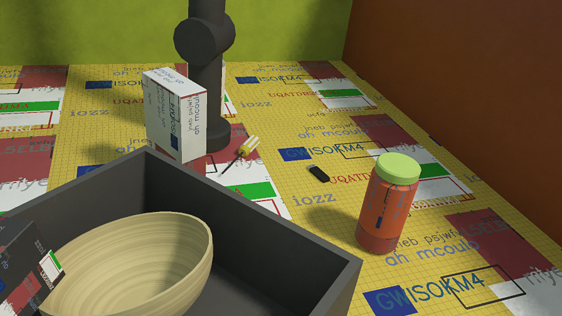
> whats closer to the camera the jar @ column 387, row 202 or the plug @ column 318, row 173
Reply in plain English.
Of the two, the jar @ column 387, row 202 and the plug @ column 318, row 173, the one nearest the camera is the jar.
> whats closer to the camera the bowl @ column 133, row 268 or the box @ column 175, row 116
Reply in plain English.
Of the two, the bowl @ column 133, row 268 and the box @ column 175, row 116, the one nearest the camera is the bowl.
> whats closer to the camera point column 219, row 79 or point column 110, row 70
Reply in plain English.
Of the two, point column 219, row 79 and point column 110, row 70, the one nearest the camera is point column 219, row 79.
> whats closer to the camera point column 236, row 59 or point column 145, row 164
Reply in plain English.
Of the two, point column 236, row 59 and point column 145, row 164, the one nearest the camera is point column 145, row 164.
> whats closer to the camera point column 397, row 287 or point column 270, row 253
Reply in plain English.
Of the two, point column 397, row 287 and point column 270, row 253, the one nearest the camera is point column 270, row 253.
> distance the jar @ column 387, row 202 and the plug @ column 318, row 173
Reply in plain English.
The 3D distance between the jar @ column 387, row 202 and the plug @ column 318, row 173 comes to 20.2 cm.
> Camera distance of point column 350, row 276? Reply in plain English.
The estimated depth of point column 350, row 276 from the camera is 38.3 cm.
